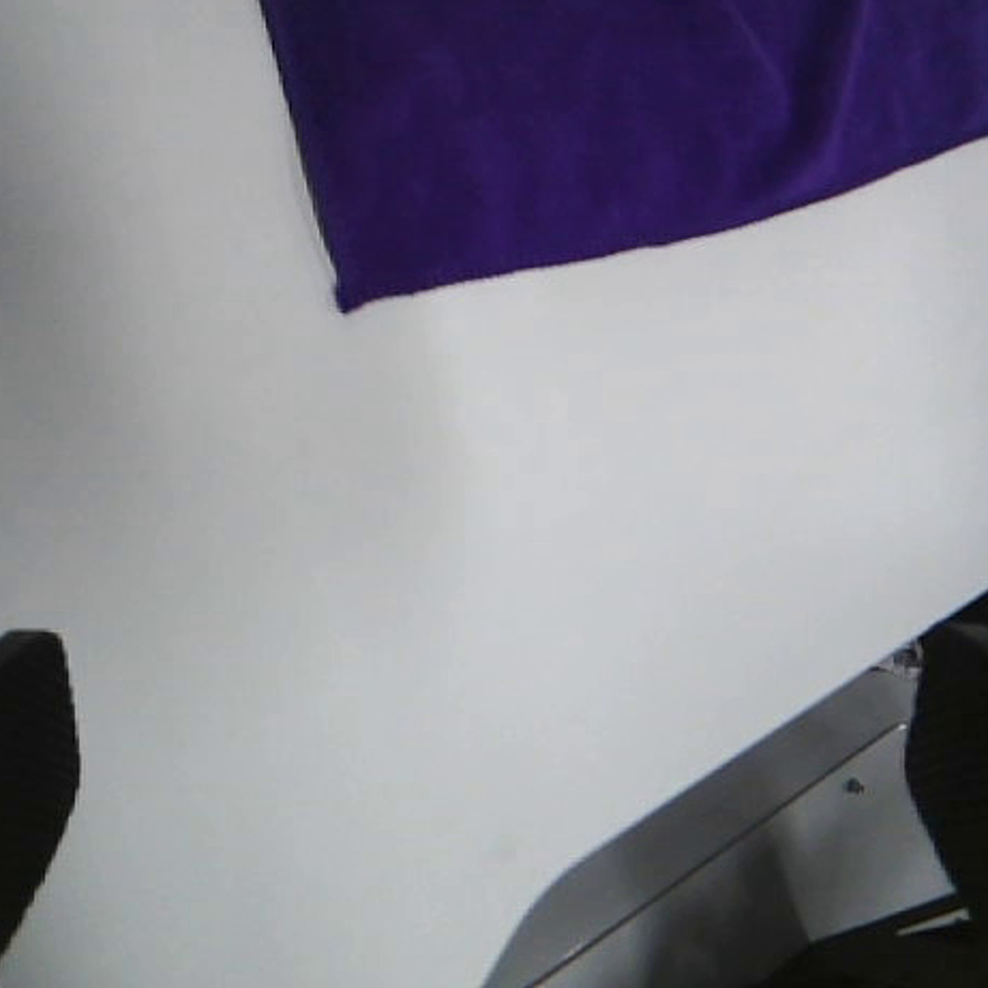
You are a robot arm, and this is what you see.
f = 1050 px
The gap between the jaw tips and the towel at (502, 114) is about 211 millimetres.
